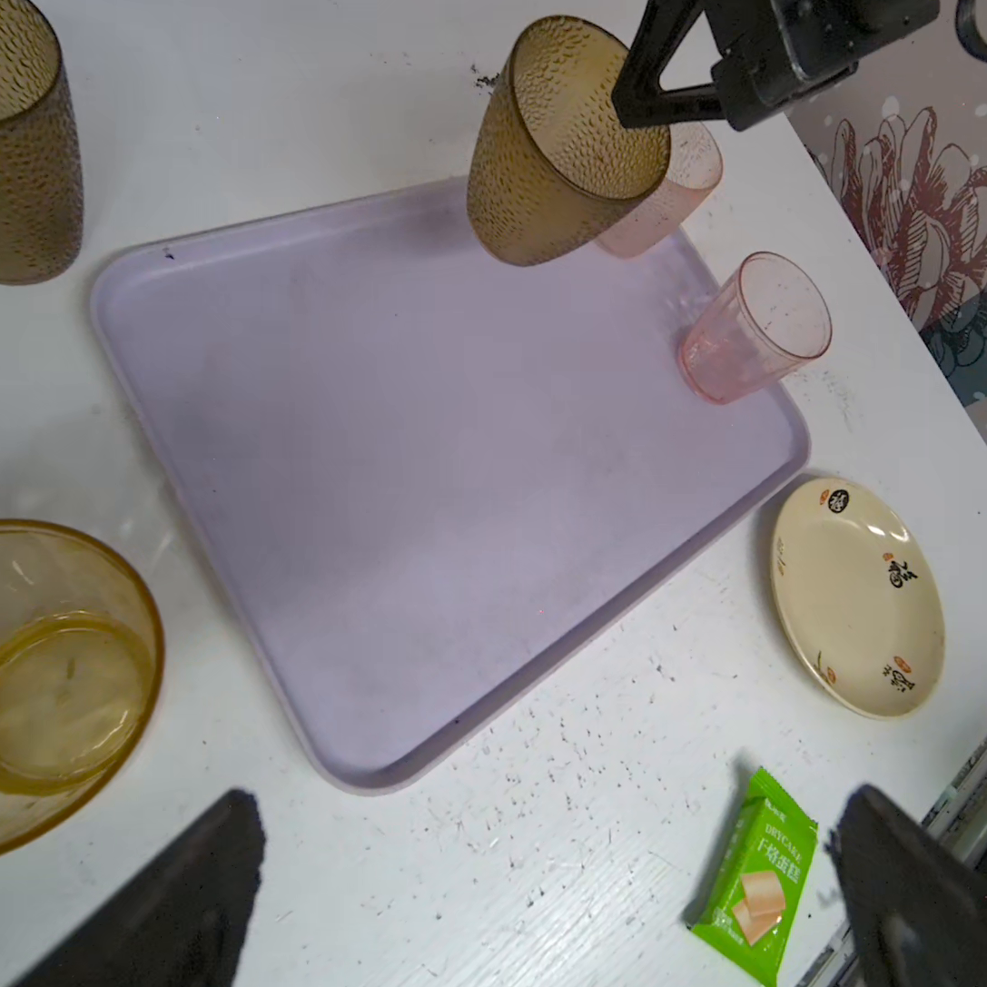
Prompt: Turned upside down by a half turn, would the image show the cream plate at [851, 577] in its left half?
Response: Yes.

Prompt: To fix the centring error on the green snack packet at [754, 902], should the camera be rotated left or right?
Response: Right.

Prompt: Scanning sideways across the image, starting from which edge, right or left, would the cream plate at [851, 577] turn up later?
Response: Left.

